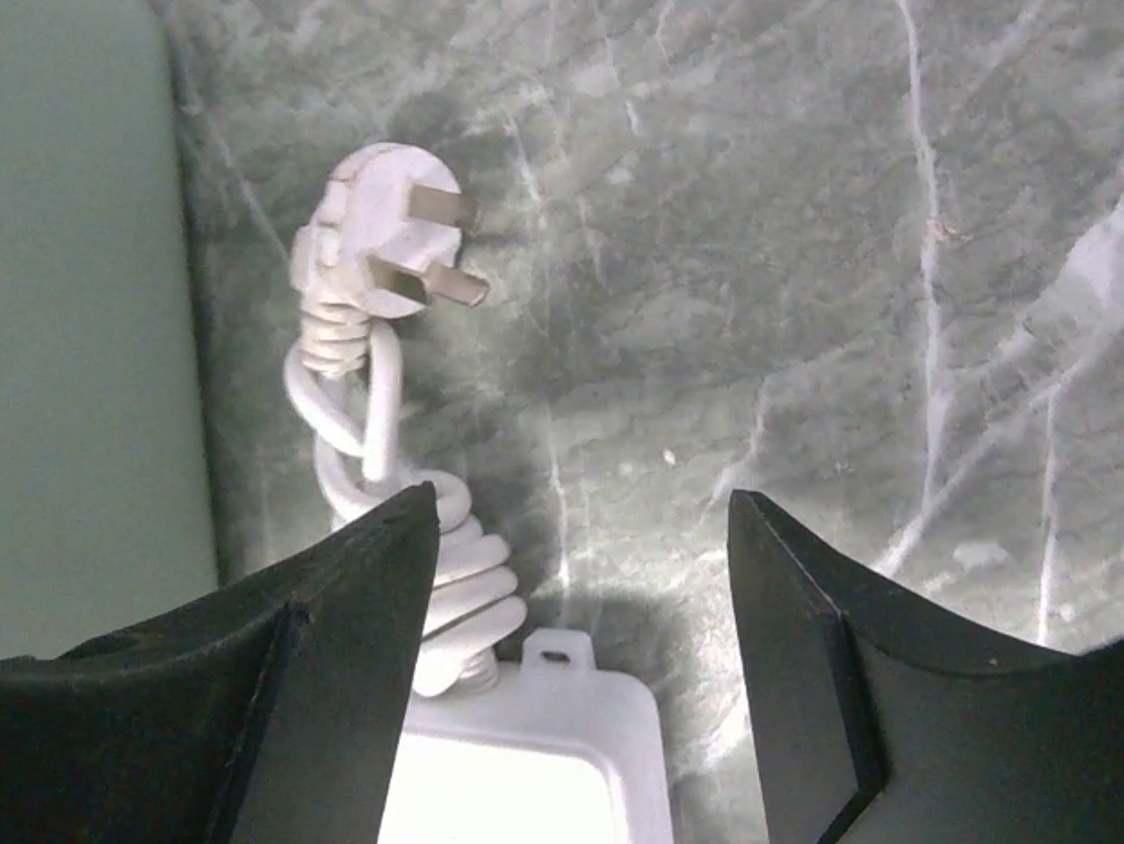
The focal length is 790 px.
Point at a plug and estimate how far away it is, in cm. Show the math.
Pixel: (378, 239)
Edges: (293, 246), (473, 217)
Apparent size = sqrt((473 - 293)**2 + (246 - 217)**2) = 182 px
Actual size ~ 3.6 cm
Depth = focal length * actual size / apparent size = 790 * 3.6 / 182 = 15.6 cm
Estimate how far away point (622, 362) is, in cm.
16.3
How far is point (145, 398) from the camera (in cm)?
17.7
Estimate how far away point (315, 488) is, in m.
0.198
